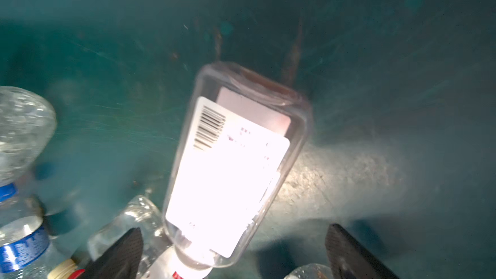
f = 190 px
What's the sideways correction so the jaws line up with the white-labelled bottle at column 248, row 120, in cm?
1.2 centimeters to the right.
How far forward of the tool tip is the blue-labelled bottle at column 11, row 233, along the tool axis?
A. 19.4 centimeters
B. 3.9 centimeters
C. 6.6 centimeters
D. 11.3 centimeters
D.
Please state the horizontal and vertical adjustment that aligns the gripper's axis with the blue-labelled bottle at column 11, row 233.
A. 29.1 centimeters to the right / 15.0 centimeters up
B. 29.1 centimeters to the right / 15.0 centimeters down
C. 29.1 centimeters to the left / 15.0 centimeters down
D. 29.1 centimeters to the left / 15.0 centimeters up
C.
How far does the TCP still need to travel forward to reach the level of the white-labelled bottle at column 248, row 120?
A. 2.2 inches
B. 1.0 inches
B.
